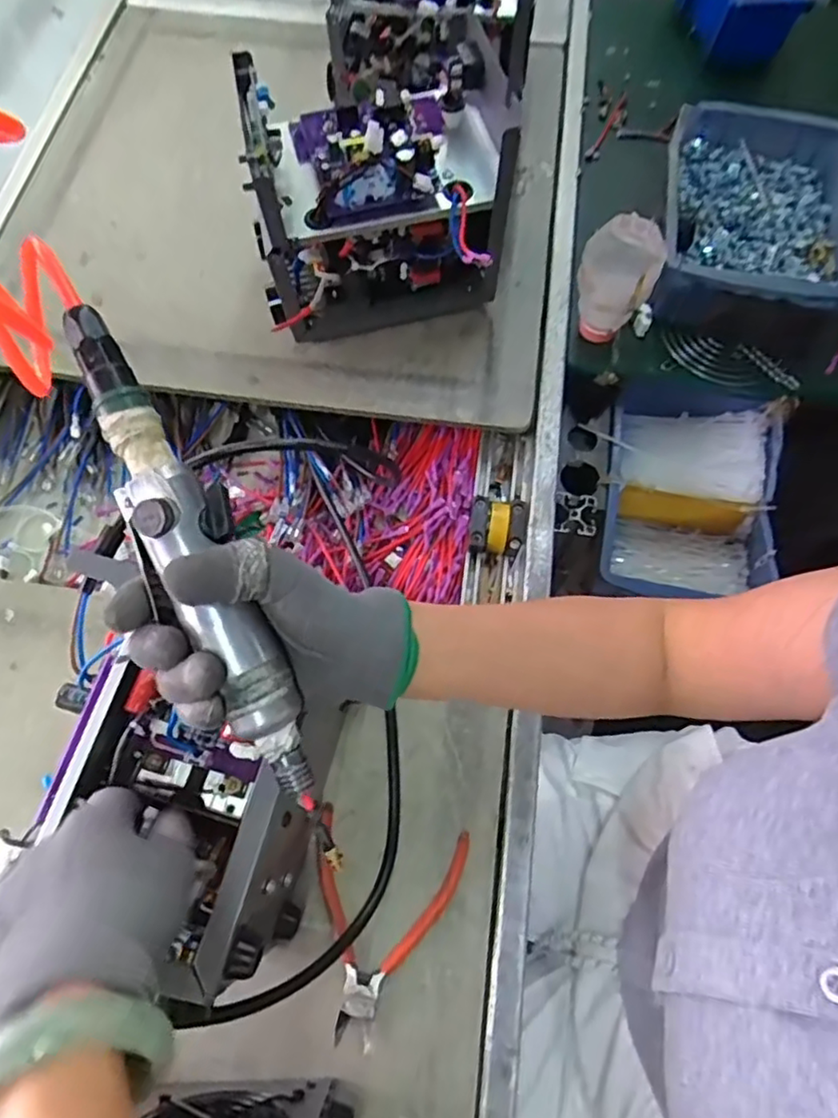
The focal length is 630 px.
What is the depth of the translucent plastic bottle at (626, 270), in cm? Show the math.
Edge pixels: (644, 217), (583, 339)
True span across the line of sight ≈ 12.4 cm
Span in the image = √((644 − 583)² + (339 − 217)²) = 136 px
Distance = focal length × true span / span in the image = 630 × 12.4 / 136 = 57.4 cm
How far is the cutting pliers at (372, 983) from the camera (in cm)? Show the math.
Edge pixels: (466, 831), (335, 1043)
True span across the line of sight ≈ 17.6 cm
Span in the image = √((466 − 335)² + (1043 − 831)²) = 249 px
Distance = focal length × true span / span in the image = 630 × 17.6 / 249 = 44.5 cm
